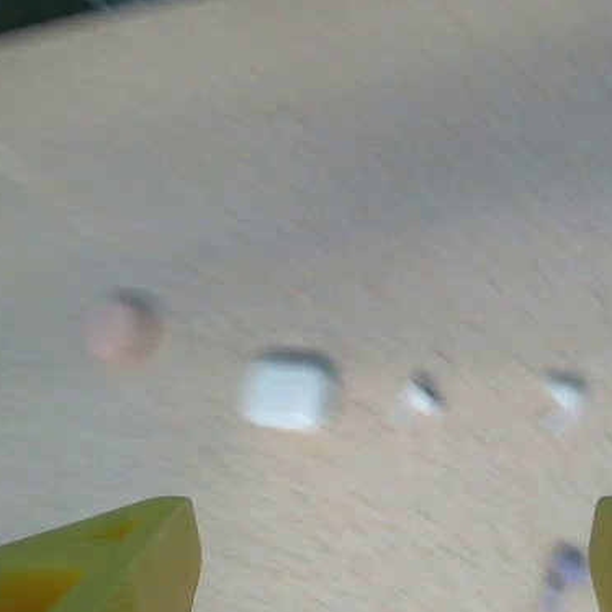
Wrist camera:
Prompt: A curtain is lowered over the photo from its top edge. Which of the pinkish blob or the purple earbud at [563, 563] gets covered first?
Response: The pinkish blob.

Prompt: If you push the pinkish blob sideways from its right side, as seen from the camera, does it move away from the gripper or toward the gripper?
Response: Away from the gripper.

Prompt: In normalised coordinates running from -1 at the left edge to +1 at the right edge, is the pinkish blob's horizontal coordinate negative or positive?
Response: Negative.

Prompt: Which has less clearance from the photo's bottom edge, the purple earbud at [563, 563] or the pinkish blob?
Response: The purple earbud.

